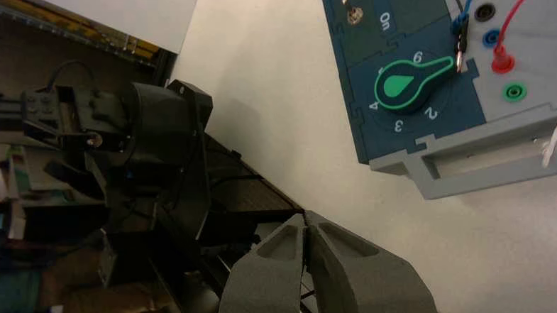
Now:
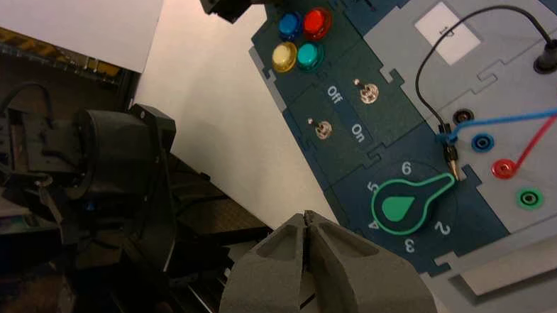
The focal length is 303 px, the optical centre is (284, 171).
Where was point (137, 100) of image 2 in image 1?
[173, 80]
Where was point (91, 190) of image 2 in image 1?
[133, 158]
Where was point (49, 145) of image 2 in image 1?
[98, 110]
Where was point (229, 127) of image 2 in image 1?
[262, 106]
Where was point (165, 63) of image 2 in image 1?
[202, 44]
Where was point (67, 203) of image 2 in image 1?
[109, 169]
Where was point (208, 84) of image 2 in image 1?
[243, 64]
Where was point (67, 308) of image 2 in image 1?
[108, 266]
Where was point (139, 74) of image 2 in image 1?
[176, 55]
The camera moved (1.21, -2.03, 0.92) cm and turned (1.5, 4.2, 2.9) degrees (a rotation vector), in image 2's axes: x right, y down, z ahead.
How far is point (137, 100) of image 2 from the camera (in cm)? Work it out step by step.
In image 1: (173, 80)
Lens distortion: small
Corrected for the turn = (173, 80) rotated by (-1.5, -4.2, -2.9) degrees = (144, 92)
Disparity in y = 92 - 100 = -8 px, too small to triangulate
Depth ~ 71.0 cm
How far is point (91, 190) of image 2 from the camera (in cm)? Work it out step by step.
In image 1: (133, 158)
Lens distortion: small
Corrected for the turn = (133, 158) rotated by (-1.5, -4.2, -2.9) degrees = (104, 174)
Disparity in y = 174 - 190 = -16 px
Pixels from centre = 174 - 171 = 3 px
Depth = (focal length * move down - pixels from centre * move ahead) / disparity = (303 * (-2.03) - 3 * 0.92) / (-16) = (-615.09 - 2.76) / (-16) = -617.85 / (-16) = 38.6 cm
